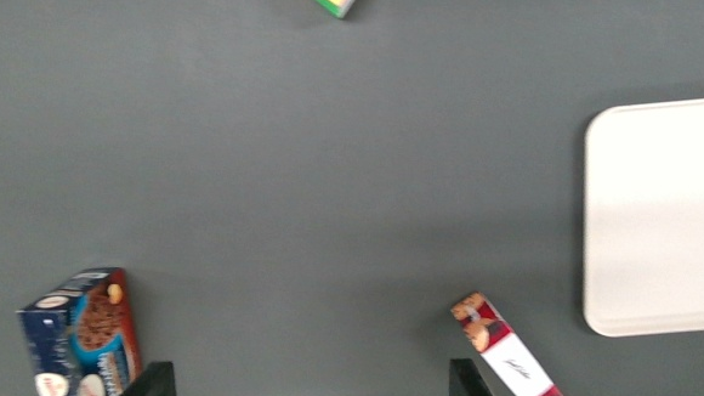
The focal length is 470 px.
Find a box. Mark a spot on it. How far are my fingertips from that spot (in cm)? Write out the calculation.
Where the fingertips would meet: at (308, 361), depth ≈ 16.3 cm
Box: at (79, 326), depth ≈ 45.7 cm
Ahead = object depth − fingertip depth = 45.7 − 16.3 = 29.4 cm
Right of the fingertips ≈ -24.5 cm
Down from the fingertips ≈ 6.0 cm
Straight-line distance = √(ahead² + right² + down²) = √(29.4² + (-24.5)² + 6.0²) = 38.7 cm
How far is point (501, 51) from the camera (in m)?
0.499
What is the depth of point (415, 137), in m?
0.519
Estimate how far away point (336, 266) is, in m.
0.549
